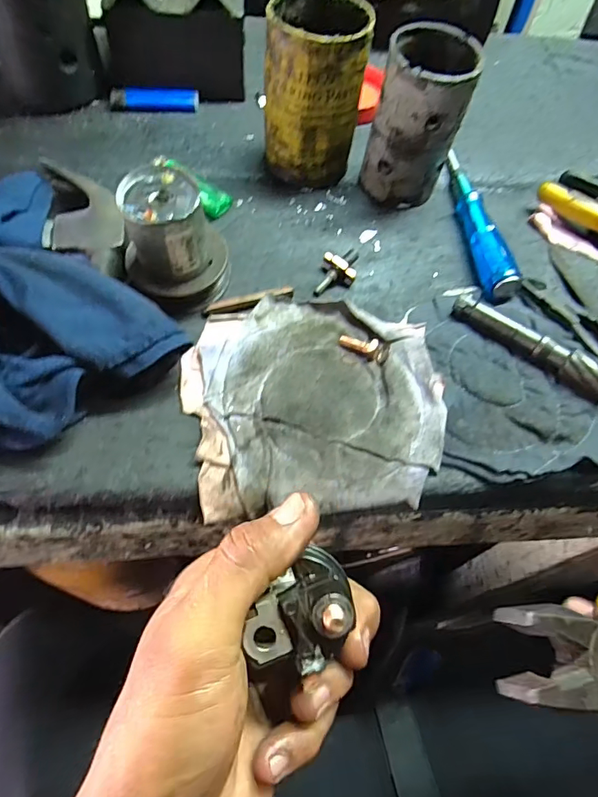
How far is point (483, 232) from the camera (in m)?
0.374
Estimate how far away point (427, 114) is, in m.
0.341
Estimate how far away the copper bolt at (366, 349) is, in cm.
32.0
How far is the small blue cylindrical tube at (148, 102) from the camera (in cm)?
44.0
